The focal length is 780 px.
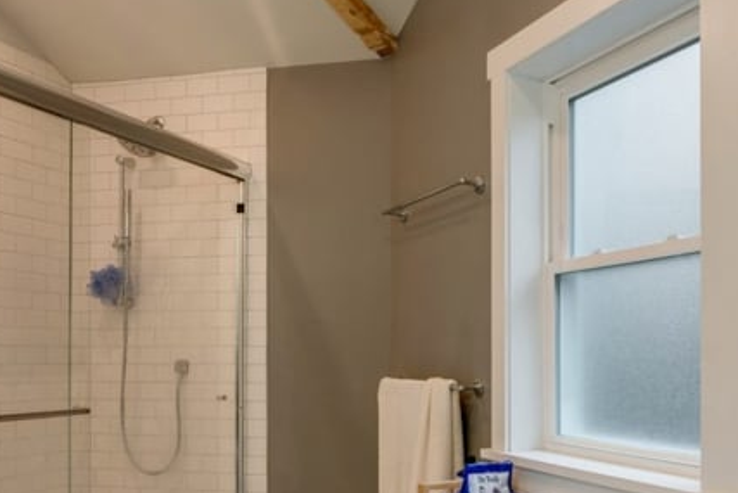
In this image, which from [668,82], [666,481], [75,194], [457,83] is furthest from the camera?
[75,194]

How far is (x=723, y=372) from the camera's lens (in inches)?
57.8

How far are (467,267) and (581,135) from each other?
64cm

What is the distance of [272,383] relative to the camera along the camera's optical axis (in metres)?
3.72

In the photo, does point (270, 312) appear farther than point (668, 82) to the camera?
Yes

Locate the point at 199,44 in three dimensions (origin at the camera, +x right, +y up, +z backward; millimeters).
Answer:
(-689, 865, -3953)

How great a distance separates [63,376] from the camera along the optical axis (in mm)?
3549

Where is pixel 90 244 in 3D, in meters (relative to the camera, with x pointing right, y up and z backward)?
(-1.08, -0.03, -3.59)

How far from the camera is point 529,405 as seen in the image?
7.86 ft

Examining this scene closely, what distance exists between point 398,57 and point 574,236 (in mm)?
1494

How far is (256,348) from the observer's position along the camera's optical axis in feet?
12.4

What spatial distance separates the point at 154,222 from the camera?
12.3 ft

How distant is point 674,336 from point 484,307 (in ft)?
2.75

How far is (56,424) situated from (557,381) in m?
2.21

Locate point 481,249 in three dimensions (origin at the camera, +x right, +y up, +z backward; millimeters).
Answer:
(398, -15, -2690)

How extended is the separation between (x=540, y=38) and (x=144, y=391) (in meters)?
2.33

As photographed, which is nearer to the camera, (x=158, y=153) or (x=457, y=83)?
(x=457, y=83)

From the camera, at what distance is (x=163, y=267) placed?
12.4ft

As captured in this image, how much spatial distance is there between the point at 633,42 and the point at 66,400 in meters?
2.69

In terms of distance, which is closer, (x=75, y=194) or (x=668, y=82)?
(x=668, y=82)

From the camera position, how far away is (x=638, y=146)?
2.14 m

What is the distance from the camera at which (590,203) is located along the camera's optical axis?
2337mm

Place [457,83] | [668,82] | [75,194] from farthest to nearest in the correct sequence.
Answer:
[75,194] → [457,83] → [668,82]
